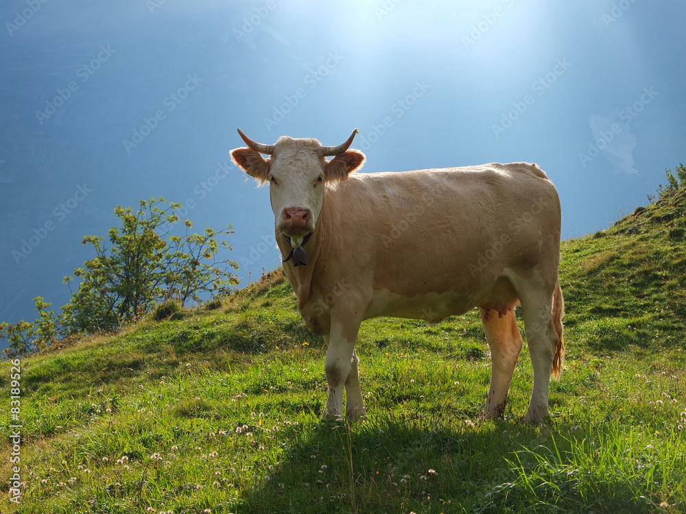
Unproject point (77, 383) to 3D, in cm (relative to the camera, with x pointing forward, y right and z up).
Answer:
(1127, -564, -269)

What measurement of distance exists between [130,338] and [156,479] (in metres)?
9.97

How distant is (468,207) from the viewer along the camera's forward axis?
640 centimetres

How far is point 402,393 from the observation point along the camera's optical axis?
677cm

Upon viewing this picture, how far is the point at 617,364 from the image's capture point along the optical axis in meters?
9.38

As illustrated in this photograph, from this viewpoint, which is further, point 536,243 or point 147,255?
point 147,255

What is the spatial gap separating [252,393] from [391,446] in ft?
9.83

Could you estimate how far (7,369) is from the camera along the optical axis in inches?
522

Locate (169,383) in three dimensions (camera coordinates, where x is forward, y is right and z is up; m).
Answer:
(8.36, -2.74, -2.00)

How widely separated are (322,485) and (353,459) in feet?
1.27

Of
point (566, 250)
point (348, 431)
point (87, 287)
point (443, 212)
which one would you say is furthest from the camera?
point (87, 287)

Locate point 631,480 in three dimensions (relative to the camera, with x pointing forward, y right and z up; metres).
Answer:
(3.24, 1.76, -1.37)

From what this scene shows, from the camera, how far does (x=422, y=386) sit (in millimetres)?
6973

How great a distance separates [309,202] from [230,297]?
529 inches

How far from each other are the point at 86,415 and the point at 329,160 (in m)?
5.15

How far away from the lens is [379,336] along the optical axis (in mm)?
11406

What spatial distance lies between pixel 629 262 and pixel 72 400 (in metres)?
14.5

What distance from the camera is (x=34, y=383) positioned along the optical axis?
11.6 m

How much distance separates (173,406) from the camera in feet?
22.5

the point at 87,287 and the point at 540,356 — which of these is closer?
the point at 540,356

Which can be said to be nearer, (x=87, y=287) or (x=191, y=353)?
(x=191, y=353)

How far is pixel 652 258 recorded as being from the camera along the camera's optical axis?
1530 centimetres

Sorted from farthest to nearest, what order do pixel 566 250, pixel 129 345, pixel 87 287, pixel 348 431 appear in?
pixel 87 287 → pixel 566 250 → pixel 129 345 → pixel 348 431
